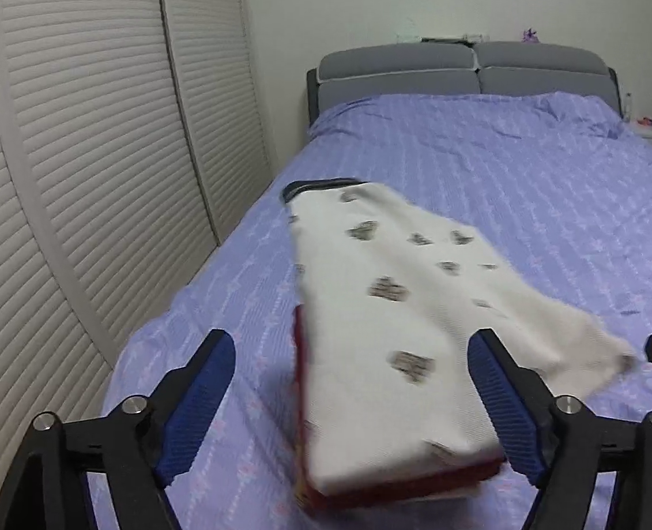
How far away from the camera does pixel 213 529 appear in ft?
0.929

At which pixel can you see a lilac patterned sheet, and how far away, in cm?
(615,206), 61.7 cm

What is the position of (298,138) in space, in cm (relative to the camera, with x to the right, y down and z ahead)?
(-19.0, -82.6, 223.7)

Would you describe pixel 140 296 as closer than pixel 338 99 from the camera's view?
Yes

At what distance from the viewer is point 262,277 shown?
655 mm

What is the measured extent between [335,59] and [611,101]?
1638 millimetres

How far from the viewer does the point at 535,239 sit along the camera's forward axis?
1.895 feet

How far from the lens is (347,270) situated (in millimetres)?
223

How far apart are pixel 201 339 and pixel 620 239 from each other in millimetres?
787

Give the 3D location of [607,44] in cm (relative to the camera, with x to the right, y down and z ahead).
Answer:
(176.6, -137.4, 138.0)

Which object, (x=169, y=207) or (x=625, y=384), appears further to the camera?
(x=169, y=207)

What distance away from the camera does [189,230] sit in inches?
57.82

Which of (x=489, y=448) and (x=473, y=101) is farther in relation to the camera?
(x=473, y=101)

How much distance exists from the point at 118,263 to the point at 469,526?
1.174 m

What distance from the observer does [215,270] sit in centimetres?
70.3

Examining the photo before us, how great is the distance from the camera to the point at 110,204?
101.2cm

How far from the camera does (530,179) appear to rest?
79.1 cm

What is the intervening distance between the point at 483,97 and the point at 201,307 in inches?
62.41
